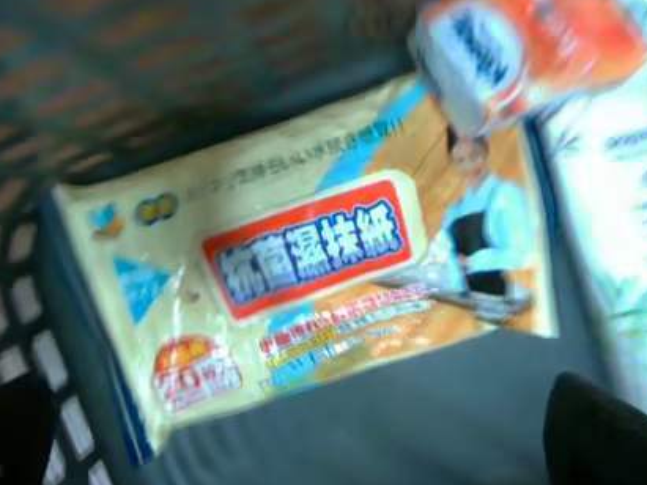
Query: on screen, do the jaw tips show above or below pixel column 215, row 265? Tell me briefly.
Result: The jaw tips appear below pixel column 215, row 265 in the image.
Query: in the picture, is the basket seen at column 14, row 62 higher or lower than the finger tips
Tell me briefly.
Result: The basket seen at column 14, row 62 is higher in the picture.
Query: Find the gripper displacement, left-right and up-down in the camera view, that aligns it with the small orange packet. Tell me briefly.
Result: About 0.090 m to the right and 0.049 m up.
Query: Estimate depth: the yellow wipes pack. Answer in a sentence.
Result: The depth is 0.217 m.
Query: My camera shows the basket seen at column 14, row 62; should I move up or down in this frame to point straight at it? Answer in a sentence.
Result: Head up to aim at the basket.
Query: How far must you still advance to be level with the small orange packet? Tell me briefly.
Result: 0.133 m forward.
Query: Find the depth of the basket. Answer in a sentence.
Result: The camera is 0.136 m from the basket.
